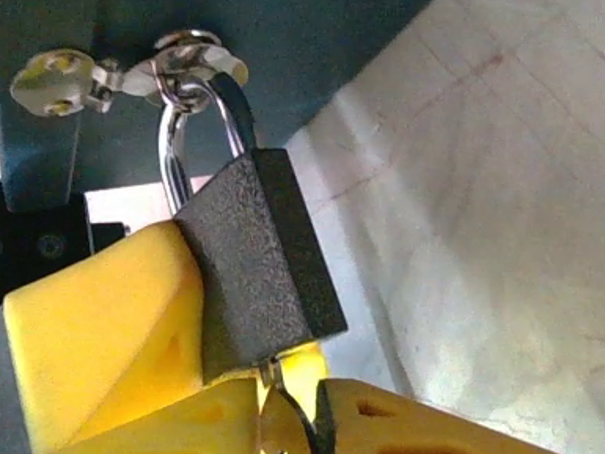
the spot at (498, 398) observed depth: 11.2 centimeters
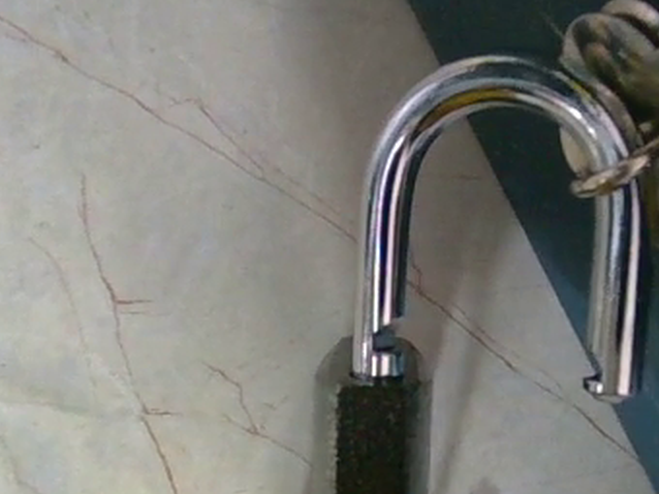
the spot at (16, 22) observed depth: 9.6 centimeters
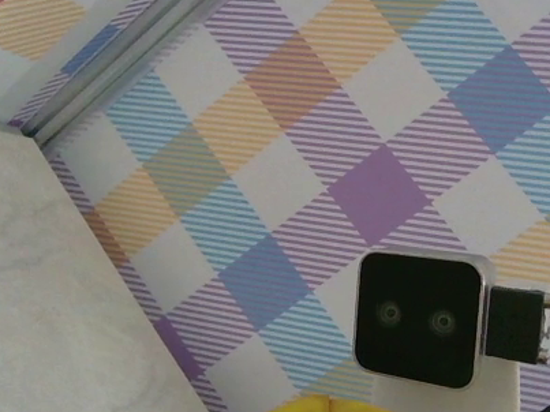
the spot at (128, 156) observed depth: 72.3 centimeters
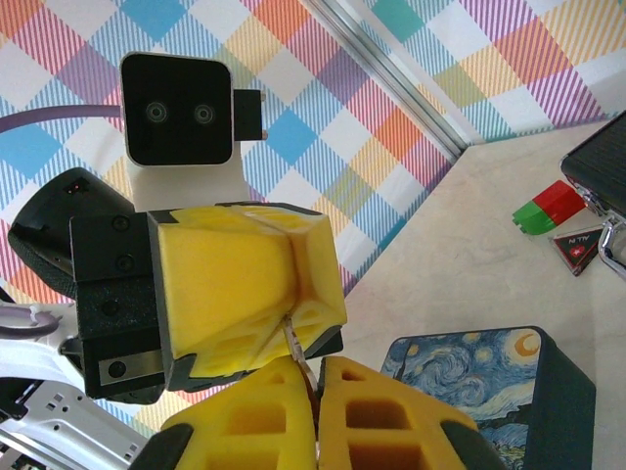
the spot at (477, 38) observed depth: 60.7 centimeters
